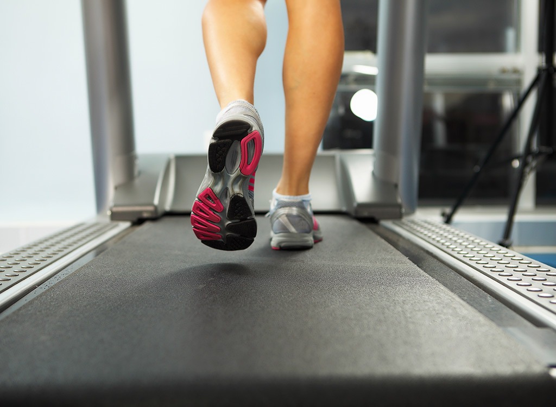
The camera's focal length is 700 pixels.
(1) Tell me the width of the running shoe seen at (x=229, y=180) in the real world.
Solution: The running shoe seen at (x=229, y=180): about 0.08 m.
(2) How much does the gray plastic treadmill housing seen at (x=327, y=181) measure along its longest side?
Solution: Approximately 0.71 m.
(3) Which of the white ankle sock seen at (x=291, y=198) and the black rubber outsole seen at (x=237, y=202) is at the greater distance from the camera?
Solution: It's the white ankle sock.
(4) Compute the depth of the running shoe seen at (x=229, y=180) in camera coordinates.
Solution: The running shoe seen at (x=229, y=180) sits about 1.15 m away.
